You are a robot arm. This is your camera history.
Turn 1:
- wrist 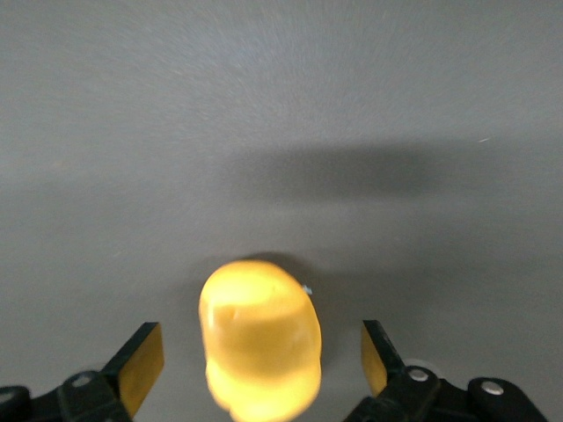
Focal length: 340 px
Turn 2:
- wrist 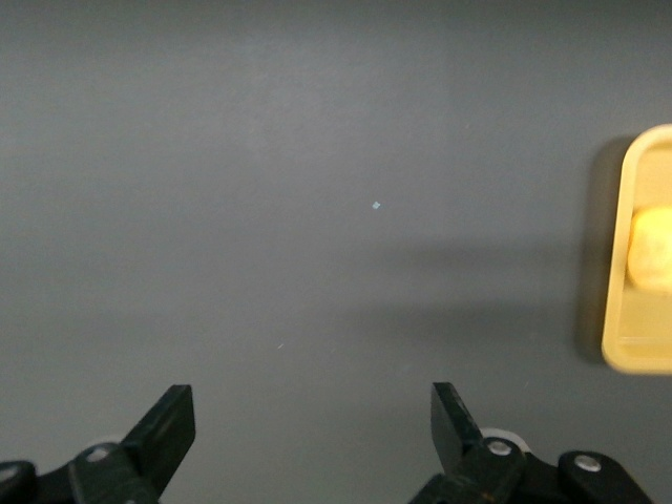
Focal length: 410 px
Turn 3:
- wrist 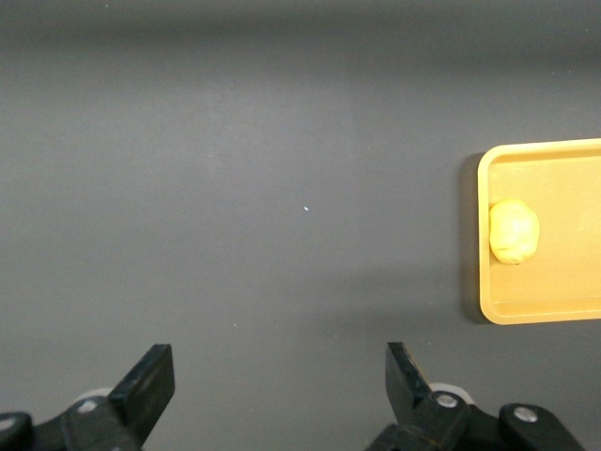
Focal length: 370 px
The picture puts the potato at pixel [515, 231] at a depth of 49.9 centimeters.
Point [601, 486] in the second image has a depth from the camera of 8.9 centimeters.
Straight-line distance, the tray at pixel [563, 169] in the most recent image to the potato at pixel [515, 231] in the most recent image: 13.7 centimeters.
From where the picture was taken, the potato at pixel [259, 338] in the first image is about 16.9 centimeters away.
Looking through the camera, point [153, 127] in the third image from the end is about 18.8 centimeters away.
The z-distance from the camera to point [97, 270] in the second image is 51.8 centimeters.
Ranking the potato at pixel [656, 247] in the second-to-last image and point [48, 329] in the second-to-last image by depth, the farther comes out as point [48, 329] in the second-to-last image.
